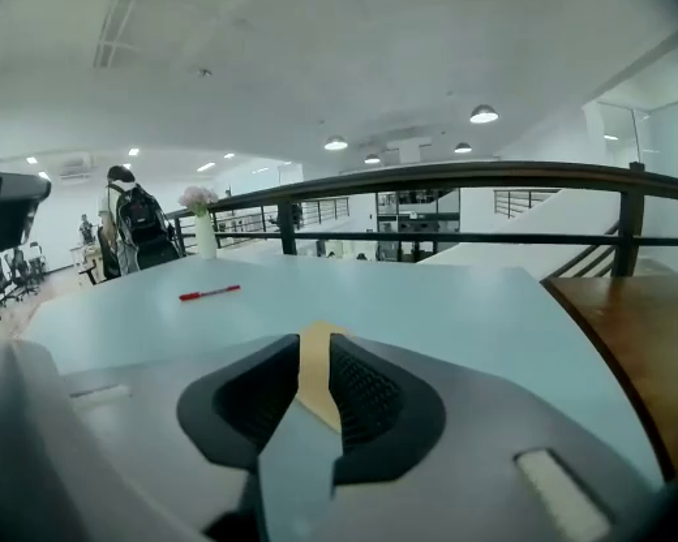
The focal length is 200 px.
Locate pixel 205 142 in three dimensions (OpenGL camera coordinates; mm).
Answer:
(-2456, 2331, -2674)

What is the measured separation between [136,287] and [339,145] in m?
4.493

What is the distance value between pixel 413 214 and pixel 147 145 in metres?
8.332

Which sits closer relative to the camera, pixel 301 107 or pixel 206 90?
pixel 206 90

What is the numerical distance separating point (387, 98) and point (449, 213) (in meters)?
4.838

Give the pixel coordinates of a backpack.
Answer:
[137,215]

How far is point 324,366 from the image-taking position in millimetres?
225

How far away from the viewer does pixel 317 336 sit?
27.8 cm

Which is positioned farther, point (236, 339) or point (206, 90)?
point (206, 90)

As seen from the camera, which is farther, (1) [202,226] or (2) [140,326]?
(1) [202,226]

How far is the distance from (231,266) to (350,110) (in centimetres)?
538.8

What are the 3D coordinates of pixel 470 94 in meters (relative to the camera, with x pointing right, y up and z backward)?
(3.257, 3.952, -3.131)

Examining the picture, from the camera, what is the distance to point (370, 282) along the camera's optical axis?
0.449m

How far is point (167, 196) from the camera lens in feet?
17.783

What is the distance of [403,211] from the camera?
7715 millimetres

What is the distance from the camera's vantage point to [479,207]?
19.987 feet

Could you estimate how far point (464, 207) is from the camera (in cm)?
632.8

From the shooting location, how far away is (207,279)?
50.7 centimetres
